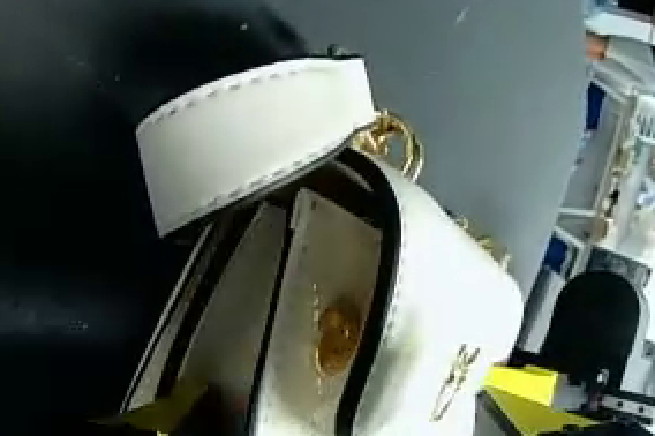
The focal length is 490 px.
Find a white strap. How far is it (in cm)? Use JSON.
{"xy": [245, 130], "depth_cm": 8.0}
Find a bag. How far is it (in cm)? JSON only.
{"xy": [342, 310], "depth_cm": 10.0}
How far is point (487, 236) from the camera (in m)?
0.336
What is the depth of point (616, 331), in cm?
29.4
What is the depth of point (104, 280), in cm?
9.1
